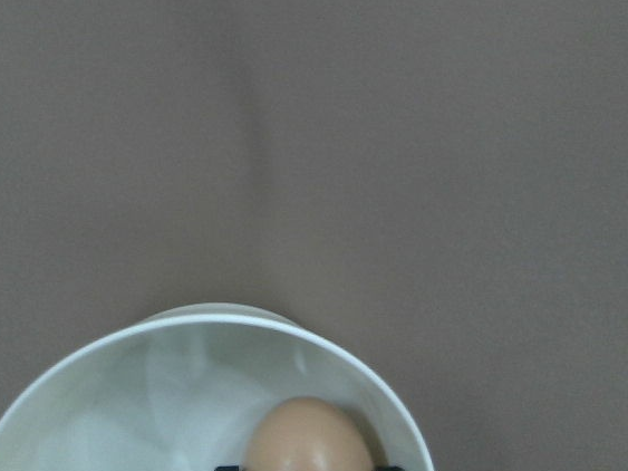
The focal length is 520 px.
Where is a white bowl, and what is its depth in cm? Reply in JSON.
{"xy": [165, 397], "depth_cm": 16.7}
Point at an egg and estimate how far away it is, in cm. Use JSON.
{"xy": [307, 439], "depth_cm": 14.7}
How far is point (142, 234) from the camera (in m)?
0.167
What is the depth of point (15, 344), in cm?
17.1
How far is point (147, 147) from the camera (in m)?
0.164
